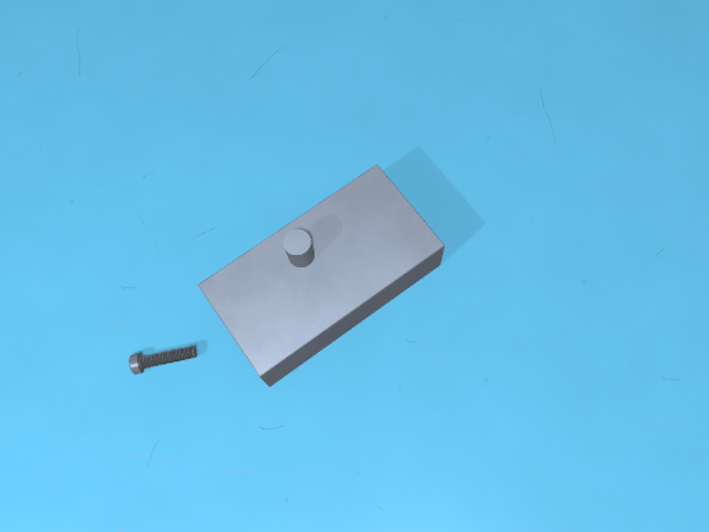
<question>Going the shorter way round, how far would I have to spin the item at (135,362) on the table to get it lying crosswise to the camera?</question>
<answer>Around 12 deg</answer>
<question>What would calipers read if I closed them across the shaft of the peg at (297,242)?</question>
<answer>Around 16 mm</answer>
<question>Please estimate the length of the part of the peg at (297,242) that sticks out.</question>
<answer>Around 21 mm</answer>
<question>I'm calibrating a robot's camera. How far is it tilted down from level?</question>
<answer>Around 71 deg</answer>
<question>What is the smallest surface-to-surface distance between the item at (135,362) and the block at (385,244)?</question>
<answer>Around 23 mm</answer>
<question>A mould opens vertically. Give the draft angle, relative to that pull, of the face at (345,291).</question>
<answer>Around 90 deg</answer>
